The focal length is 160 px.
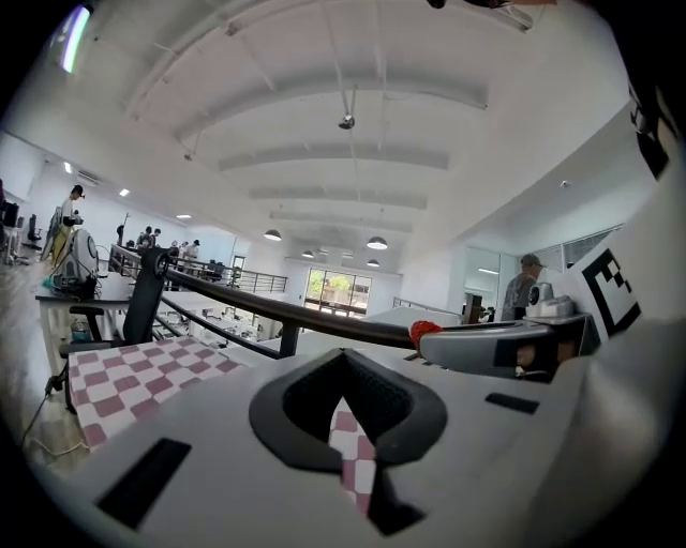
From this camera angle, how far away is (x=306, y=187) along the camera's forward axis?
434.7 cm

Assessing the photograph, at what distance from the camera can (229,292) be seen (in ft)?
2.188

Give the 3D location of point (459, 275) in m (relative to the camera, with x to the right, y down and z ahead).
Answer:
(2.386, 0.067, 2.883)

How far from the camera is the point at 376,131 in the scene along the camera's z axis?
227.9 centimetres

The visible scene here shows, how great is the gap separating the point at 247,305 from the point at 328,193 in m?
4.472

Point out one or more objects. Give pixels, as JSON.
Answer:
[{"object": "strawberry", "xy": [420, 332]}]

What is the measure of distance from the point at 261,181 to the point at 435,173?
456.0cm

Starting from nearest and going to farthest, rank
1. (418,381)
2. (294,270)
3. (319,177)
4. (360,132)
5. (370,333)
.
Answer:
(418,381) < (370,333) < (360,132) < (319,177) < (294,270)

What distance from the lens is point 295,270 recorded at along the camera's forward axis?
248.04 inches

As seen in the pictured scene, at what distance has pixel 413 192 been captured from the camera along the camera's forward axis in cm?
369.9

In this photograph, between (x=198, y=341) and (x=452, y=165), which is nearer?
(x=198, y=341)

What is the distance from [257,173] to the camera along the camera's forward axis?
3.704 m

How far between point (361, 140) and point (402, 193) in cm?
179.3

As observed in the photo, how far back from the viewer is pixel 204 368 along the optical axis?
429 mm

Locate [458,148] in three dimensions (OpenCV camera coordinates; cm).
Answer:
(210.3, -226.1, 212.3)

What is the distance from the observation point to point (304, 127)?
2413 millimetres

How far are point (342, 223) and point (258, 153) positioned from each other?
3.250 meters

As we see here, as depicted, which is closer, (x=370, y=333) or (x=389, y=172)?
(x=370, y=333)
